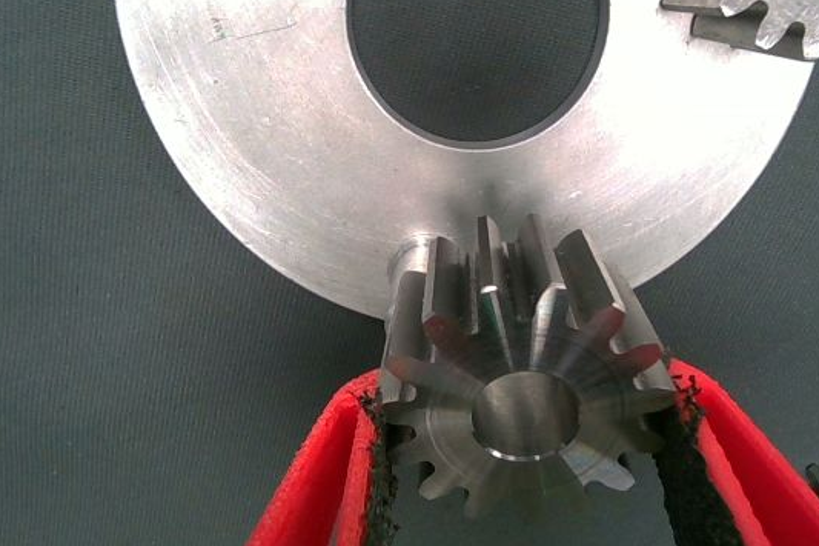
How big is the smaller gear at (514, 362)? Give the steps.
Physical span ≈ 3.8 cm
Endpoints: (381, 382), (658, 341)
Span in pixels = √((658 - 381)² + (382 - 341)²) = 280 px
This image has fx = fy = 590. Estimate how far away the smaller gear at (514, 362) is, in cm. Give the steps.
Distance from the camera = focal length × physical span / span in pixels = 590 × 3.8 / 280 = 8.0 cm
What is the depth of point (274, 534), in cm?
6.2
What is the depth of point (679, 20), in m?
0.114
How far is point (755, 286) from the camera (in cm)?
14.6
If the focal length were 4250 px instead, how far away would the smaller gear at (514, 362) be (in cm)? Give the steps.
Distance from the camera = focal length × physical span / span in pixels = 4250 × 3.8 / 280 = 57.7 cm
